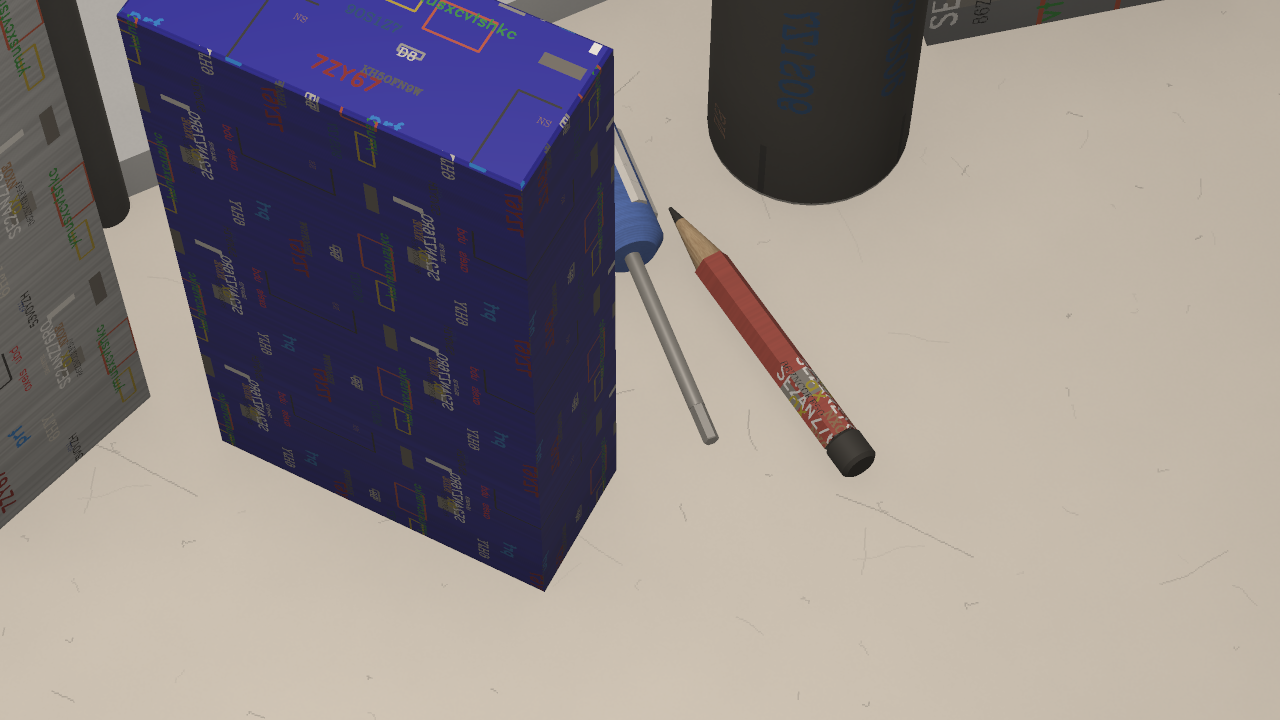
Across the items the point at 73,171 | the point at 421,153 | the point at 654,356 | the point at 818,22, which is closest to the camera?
the point at 421,153

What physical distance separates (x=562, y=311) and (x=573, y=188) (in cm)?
3.8

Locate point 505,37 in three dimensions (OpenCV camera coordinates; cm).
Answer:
(-2.6, -6.3, 56.5)

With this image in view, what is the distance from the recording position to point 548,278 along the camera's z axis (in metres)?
0.588

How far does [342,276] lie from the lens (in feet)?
2.010

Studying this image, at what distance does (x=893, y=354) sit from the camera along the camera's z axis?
0.731 meters

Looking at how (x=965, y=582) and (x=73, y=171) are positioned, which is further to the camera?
(x=965, y=582)

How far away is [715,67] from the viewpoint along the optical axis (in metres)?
0.729

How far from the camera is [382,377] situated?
64.3 cm

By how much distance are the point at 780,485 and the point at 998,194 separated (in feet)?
0.342

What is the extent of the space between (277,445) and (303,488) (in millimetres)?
15

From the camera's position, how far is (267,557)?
2.302 feet

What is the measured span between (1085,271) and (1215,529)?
0.258 feet

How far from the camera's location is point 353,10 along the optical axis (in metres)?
0.568

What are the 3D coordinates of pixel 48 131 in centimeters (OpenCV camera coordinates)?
(-12.6, -4.9, 61.6)

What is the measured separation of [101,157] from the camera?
725 millimetres

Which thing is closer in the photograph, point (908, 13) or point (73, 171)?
point (73, 171)
